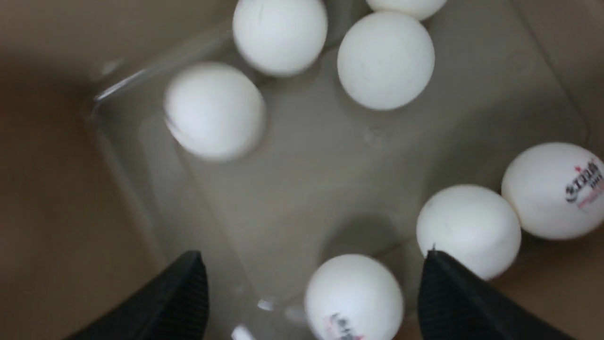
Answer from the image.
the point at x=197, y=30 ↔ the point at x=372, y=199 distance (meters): 0.114
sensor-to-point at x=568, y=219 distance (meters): 0.166
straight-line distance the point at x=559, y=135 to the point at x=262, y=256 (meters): 0.148
